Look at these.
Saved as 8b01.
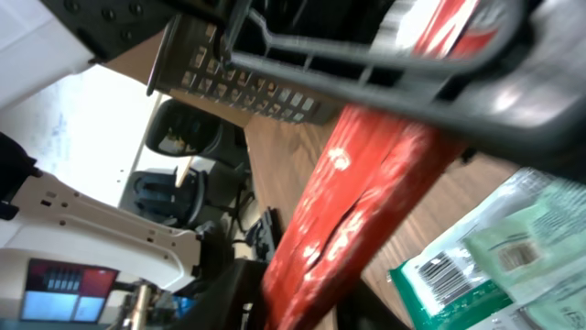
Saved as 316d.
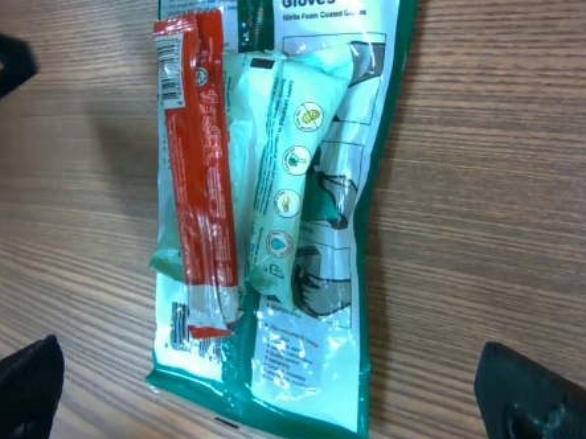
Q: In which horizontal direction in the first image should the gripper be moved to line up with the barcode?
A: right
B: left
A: A
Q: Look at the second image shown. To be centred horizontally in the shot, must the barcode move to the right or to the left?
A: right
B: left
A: A
